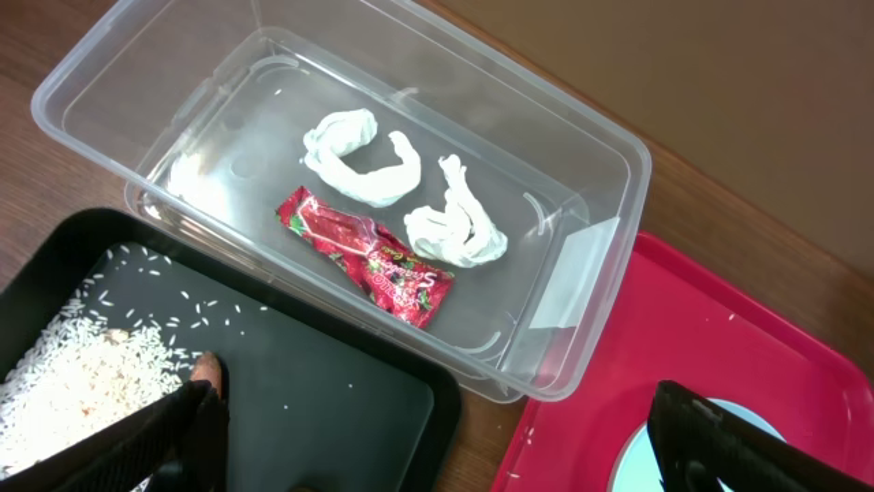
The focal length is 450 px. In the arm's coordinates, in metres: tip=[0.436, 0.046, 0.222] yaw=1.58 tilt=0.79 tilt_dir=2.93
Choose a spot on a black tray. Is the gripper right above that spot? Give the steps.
Black tray: pixel (344, 403)
Where the gripper would land: (361, 393)
Offset right in the picture ~ -0.011 m
Offset up in the picture ~ -0.007 m
Picture right, in the arm's axes = (cos(yaw), sin(yaw)) = (cos(1.58), sin(1.58)) = (-0.009, 1.000)
Picture up, in the arm's axes = (-sin(yaw), cos(yaw)) = (-1.000, -0.009)
Move = offset right * picture right + offset up * picture up = -0.011 * (-0.009, 1.000) + (-0.007) * (-1.000, -0.009) = (0.007, -0.011) m
New position = tip + move = (0.436, 0.046) + (0.007, -0.011) = (0.443, 0.035) m
Length of the move = sqrt(0.007**2 + (-0.011)**2) = 0.013 m
Lined up (within 0.02 m)? 0.013 < 0.02, so yes
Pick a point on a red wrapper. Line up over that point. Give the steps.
Red wrapper: pixel (402, 282)
Where the gripper would land: (361, 393)
Offset right in the picture ~ 0.024 m
Offset up in the picture ~ 0.078 m
Picture right, in the arm's axes = (cos(yaw), sin(yaw)) = (cos(1.58), sin(1.58)) = (-0.009, 1.000)
Picture up, in the arm's axes = (-sin(yaw), cos(yaw)) = (-1.000, -0.009)
Move = offset right * picture right + offset up * picture up = 0.024 * (-0.009, 1.000) + 0.078 * (-1.000, -0.009) = (-0.078, 0.023) m
New position = tip + move = (0.436, 0.046) + (-0.078, 0.023) = (0.358, 0.069) m
Length of the move = sqrt((-0.078)**2 + 0.023**2) = 0.081 m
Lined up already (within 0.02 m)? 0.081 >= 0.02, so no
